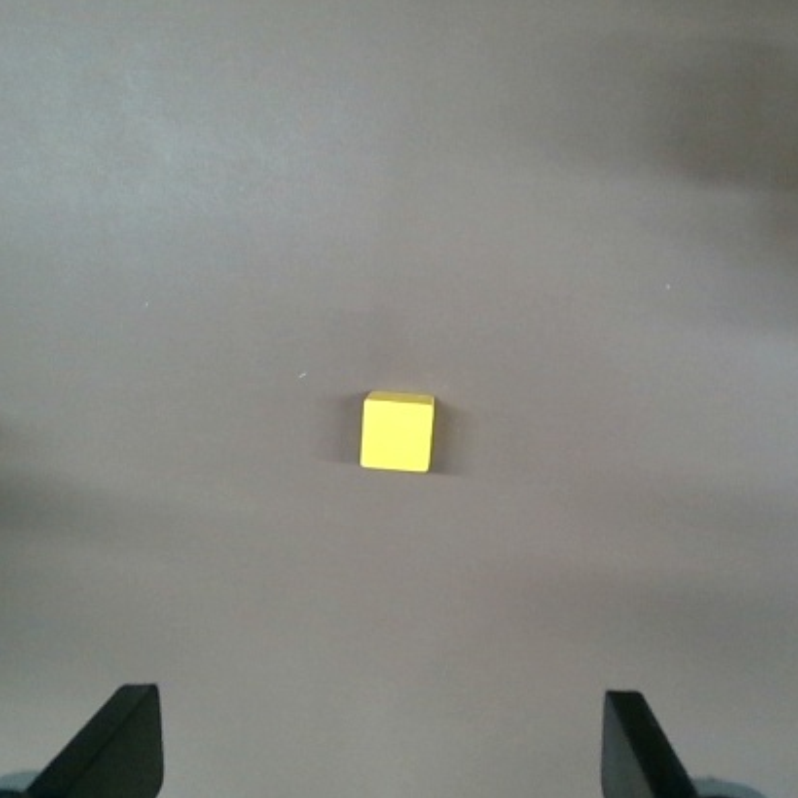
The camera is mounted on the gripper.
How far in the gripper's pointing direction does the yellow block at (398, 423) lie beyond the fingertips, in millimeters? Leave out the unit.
385
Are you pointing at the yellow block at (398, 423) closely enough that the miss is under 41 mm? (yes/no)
yes
